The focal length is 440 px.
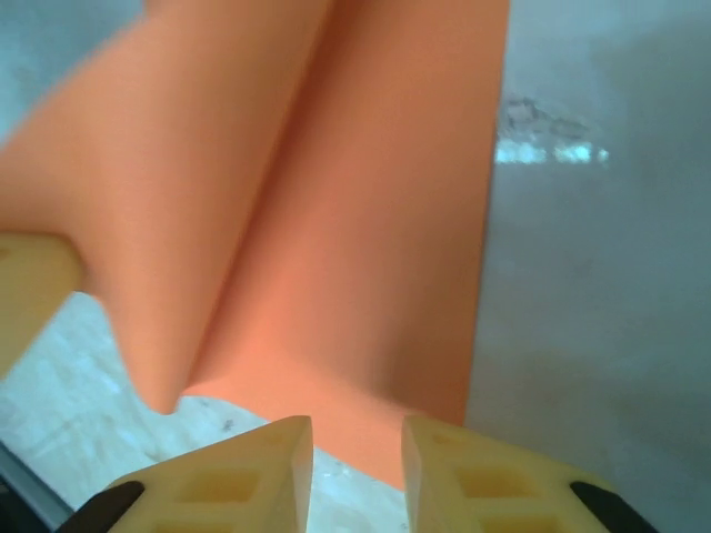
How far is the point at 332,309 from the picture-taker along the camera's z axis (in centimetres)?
10.5

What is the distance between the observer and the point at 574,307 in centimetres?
7.4

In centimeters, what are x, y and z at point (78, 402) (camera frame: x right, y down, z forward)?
(-13.9, 6.6, 21.6)

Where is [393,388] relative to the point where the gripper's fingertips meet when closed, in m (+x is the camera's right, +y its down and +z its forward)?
(0.008, -0.009, 0.007)

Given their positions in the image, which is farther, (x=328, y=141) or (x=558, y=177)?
(x=328, y=141)

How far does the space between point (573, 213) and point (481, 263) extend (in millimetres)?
18

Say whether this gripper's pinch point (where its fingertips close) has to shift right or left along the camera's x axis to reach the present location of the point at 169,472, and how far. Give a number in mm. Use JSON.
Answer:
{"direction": "left", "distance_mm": 29}

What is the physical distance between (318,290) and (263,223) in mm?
23

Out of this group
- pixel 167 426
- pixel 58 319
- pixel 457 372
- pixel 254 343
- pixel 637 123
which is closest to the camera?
pixel 637 123

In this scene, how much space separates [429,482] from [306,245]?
0.060 meters

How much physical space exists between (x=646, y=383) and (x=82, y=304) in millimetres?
201

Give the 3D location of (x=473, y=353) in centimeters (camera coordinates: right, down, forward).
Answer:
(2.3, 1.6, 8.7)

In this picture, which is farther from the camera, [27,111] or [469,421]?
[27,111]

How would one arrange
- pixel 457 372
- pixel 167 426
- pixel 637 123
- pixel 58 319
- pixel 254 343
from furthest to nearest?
pixel 58 319, pixel 167 426, pixel 254 343, pixel 457 372, pixel 637 123

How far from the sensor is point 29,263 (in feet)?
0.279

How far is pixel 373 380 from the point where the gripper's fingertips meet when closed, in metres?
0.014

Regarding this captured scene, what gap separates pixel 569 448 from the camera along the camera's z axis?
3.15 inches

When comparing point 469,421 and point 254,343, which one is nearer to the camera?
point 469,421

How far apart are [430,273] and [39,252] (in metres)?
0.080

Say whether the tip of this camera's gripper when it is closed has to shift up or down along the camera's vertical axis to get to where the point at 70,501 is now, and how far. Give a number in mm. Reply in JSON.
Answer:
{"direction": "down", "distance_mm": 104}

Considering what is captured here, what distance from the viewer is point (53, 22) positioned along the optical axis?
147 millimetres

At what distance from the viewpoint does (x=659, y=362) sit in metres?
0.069

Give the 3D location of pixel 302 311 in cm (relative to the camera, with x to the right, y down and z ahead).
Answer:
(-1.3, 1.0, 11.1)

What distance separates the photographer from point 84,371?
0.202m

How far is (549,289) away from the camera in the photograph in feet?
0.248

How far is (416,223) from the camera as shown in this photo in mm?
88
